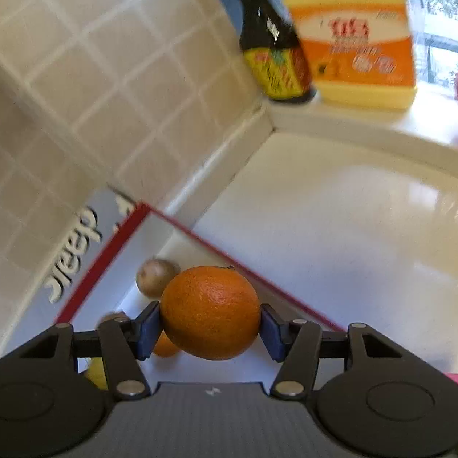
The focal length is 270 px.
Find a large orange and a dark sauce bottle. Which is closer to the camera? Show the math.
Large orange: at (210, 312), depth ≈ 11.4 cm
Dark sauce bottle: at (273, 59), depth ≈ 28.4 cm
Compare the depths: 11.4 < 28.4
Closer to the camera: large orange
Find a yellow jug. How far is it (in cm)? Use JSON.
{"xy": [355, 51], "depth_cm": 21.1}
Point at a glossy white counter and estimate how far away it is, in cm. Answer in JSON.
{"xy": [355, 222], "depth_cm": 26.1}
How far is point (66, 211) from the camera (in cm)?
44.4
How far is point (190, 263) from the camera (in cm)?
30.6
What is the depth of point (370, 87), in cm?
24.0
